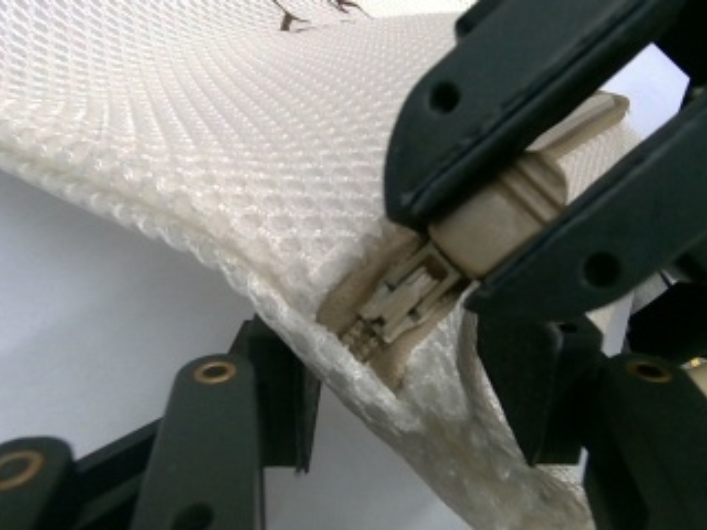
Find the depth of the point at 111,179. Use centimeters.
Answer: 7.3 cm.
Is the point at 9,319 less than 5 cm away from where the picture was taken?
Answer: No.
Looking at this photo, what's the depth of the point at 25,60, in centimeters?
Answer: 10.1 cm.
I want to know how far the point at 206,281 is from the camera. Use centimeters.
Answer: 12.2 cm.
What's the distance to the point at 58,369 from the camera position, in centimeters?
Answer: 9.8 cm.
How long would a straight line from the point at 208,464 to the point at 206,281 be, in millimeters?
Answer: 83 mm.
